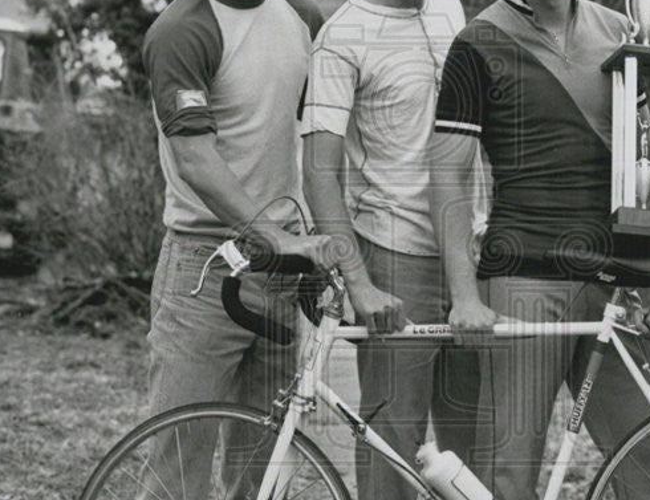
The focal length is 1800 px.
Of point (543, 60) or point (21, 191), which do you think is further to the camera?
point (21, 191)

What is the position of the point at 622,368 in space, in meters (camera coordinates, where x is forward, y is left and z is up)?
(4.42, -0.74, -0.29)

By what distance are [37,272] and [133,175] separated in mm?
1193

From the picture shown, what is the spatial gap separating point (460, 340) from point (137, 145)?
603cm

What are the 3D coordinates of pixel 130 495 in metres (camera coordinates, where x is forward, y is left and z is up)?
(5.61, 0.60, -0.76)

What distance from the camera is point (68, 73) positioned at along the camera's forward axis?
1101cm

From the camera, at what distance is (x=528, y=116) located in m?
4.30

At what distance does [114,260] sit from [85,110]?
2.97 feet

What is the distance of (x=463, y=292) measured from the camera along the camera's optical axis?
425cm

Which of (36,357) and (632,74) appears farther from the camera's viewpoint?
(36,357)

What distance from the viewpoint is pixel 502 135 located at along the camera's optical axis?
4328 millimetres

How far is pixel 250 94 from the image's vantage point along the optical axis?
436 cm

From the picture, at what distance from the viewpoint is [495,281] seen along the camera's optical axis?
4.37 meters

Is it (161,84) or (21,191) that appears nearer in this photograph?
(161,84)

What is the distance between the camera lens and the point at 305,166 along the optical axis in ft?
14.2

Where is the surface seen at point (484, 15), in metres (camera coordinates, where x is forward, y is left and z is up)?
(4.34, -0.39, 0.57)

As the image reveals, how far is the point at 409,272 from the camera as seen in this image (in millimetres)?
4409

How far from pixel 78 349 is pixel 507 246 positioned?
5.91 m

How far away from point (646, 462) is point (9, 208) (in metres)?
7.09

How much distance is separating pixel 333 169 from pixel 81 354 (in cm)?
574

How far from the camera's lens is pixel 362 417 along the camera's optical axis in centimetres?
442
